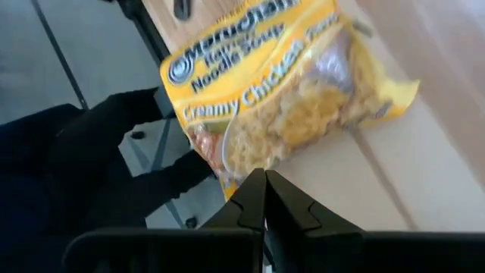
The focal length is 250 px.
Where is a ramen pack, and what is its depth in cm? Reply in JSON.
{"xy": [276, 80], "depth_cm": 13.5}
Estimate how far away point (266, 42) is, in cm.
13.7
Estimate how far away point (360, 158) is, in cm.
16.2
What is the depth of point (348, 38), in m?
0.13
